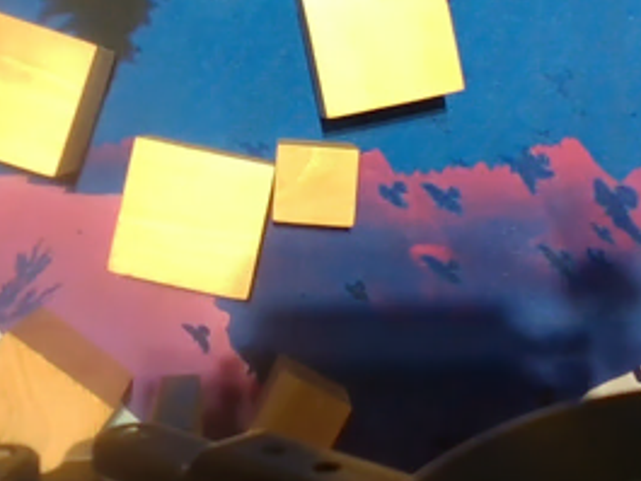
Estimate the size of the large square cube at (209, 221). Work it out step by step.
Actual size: about 5.0 cm
Edge pixels: (123, 203), (262, 233)
Size in pixels = sqrt((262 - 123)^2 + (233 - 203)^2) = 142 px
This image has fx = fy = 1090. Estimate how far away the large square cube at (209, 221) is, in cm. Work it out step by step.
Distance = focal length * actual size / size in pixels = 1090 * 5.0 / 142 = 38.4 cm
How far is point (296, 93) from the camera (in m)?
0.425
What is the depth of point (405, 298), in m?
0.427
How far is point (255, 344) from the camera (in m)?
0.427
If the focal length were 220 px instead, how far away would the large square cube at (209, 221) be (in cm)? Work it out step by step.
Distance = focal length * actual size / size in pixels = 220 * 5.0 / 142 = 7.7 cm
